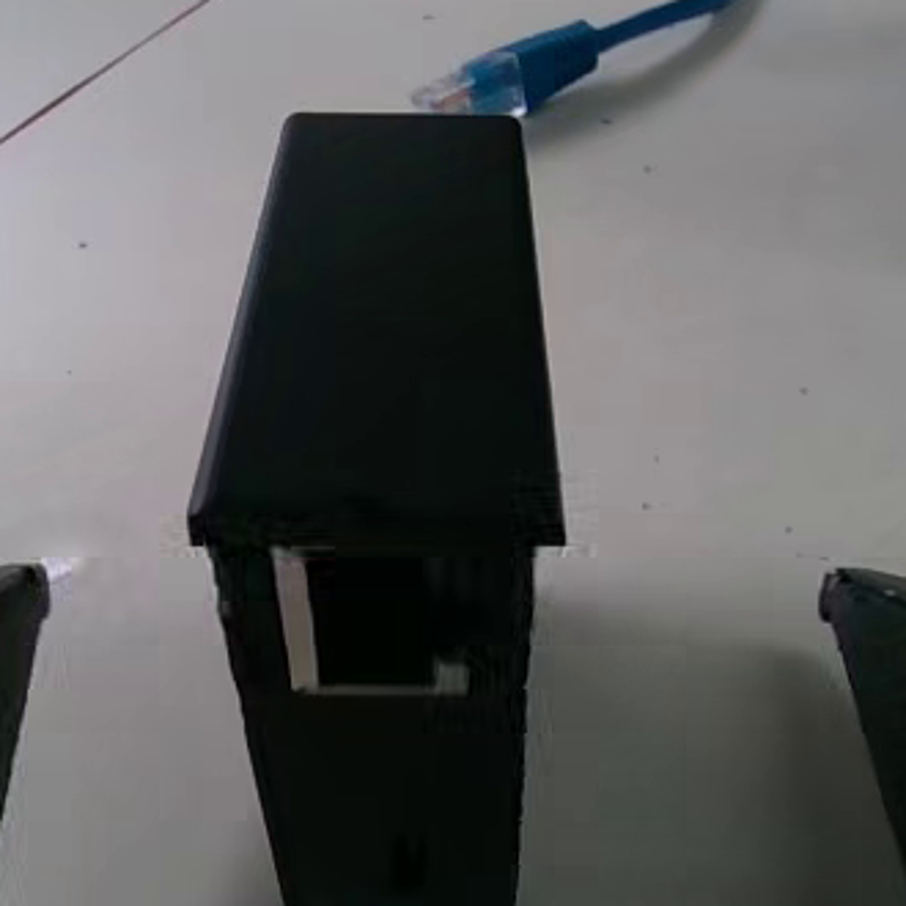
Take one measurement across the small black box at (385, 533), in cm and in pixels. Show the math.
True span ~ 2.5 cm
Edge pixels: (190, 533), (564, 533)
Span in pixels = 564 - 190 = 374 px
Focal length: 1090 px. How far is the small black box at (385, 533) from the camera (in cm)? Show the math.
Depth = focal length * true span / span in pixels = 1090 * 2.5 / 374 = 7.3 cm
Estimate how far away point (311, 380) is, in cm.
8.1
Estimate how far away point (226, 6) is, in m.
0.274
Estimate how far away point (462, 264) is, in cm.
9.0
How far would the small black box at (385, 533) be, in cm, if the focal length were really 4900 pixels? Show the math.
Depth = focal length * true span / span in pixels = 4900 * 2.5 / 374 = 32.8 cm
